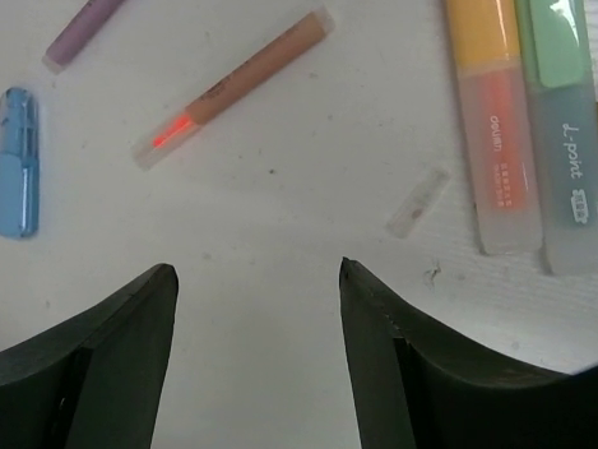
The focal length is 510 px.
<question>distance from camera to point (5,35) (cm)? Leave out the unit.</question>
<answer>27.4</answer>
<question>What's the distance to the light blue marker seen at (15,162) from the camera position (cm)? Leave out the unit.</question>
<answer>27.1</answer>
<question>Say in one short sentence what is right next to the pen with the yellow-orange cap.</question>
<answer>A pen with a green cap is right next to it.</answer>
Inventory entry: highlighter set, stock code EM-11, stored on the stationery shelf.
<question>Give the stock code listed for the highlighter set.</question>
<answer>EM-11</answer>
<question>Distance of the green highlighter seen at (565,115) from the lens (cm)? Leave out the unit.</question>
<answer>19.0</answer>
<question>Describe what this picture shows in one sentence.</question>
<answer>Two dark gripper fingers reach over a whitish surface with several colourful pens and a small translucent piece lying on it.</answer>
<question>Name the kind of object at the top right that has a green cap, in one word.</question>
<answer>Highlighter</answer>
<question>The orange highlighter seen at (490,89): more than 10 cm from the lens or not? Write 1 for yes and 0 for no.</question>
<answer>1</answer>
